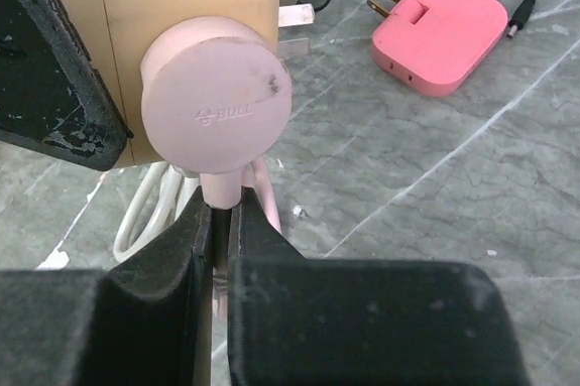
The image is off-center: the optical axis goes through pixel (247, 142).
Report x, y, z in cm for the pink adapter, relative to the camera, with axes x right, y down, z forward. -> (10.9, -6.1, 24.4)
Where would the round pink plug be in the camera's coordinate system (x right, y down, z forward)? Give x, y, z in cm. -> (-0.7, -0.7, 9.9)
